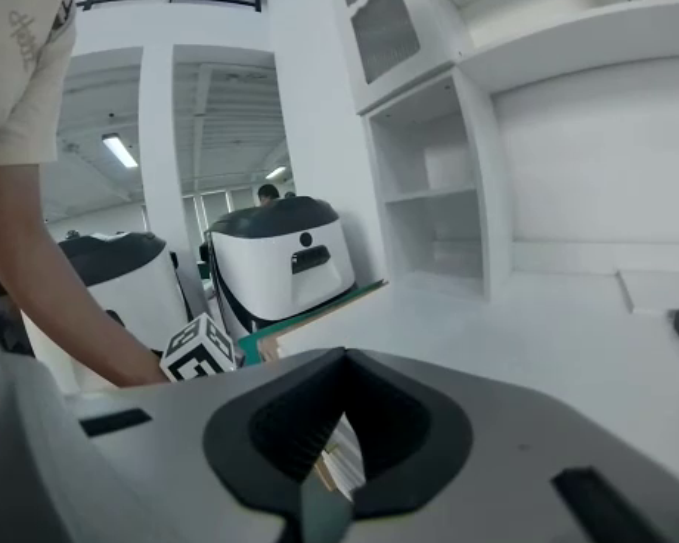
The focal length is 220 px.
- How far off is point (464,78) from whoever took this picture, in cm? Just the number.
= 31.3
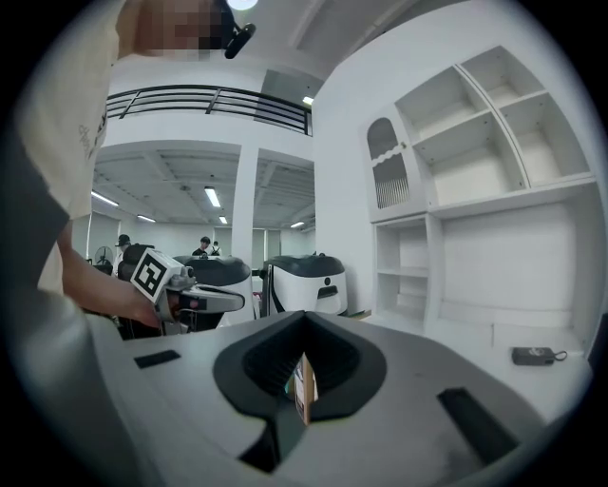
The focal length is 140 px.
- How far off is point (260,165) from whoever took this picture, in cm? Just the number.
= 236.2
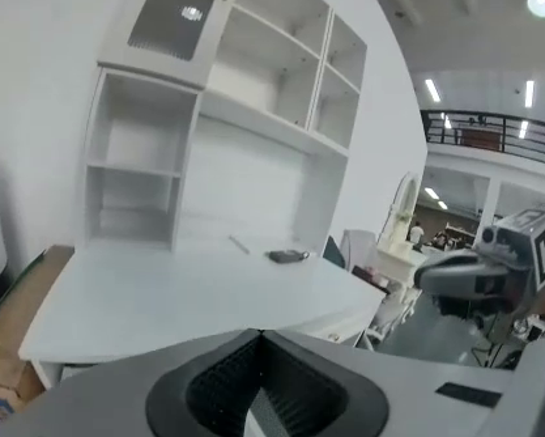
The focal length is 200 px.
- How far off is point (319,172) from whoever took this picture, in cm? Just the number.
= 105.5
